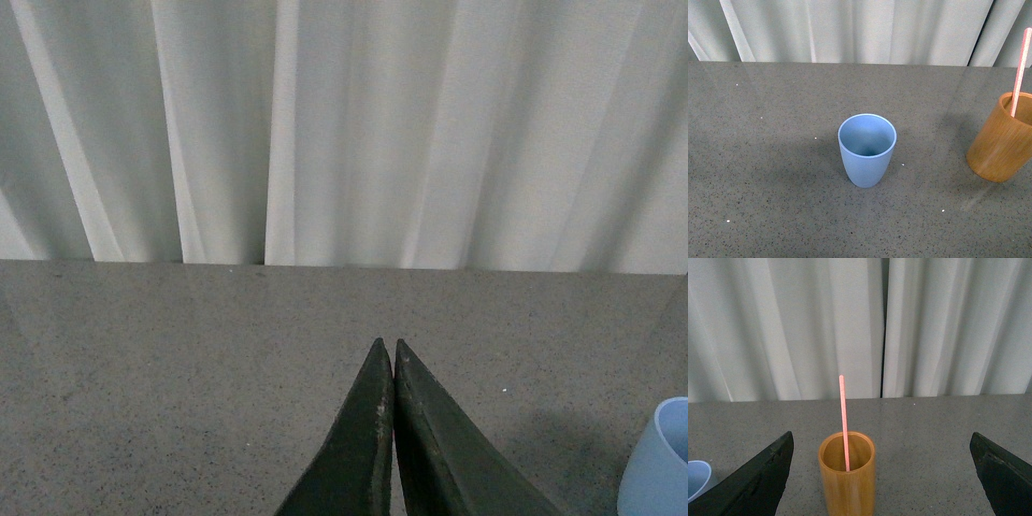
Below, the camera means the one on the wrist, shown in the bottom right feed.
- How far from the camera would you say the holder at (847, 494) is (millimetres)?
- Roughly 283 millimetres
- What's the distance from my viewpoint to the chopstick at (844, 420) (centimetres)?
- Roughly 32.9 centimetres
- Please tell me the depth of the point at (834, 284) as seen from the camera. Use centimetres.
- Roughly 50.2 centimetres
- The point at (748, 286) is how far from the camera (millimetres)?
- Roughly 522 millimetres
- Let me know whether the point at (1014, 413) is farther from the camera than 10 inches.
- Yep
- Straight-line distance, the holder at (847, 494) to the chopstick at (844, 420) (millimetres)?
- Roughly 104 millimetres
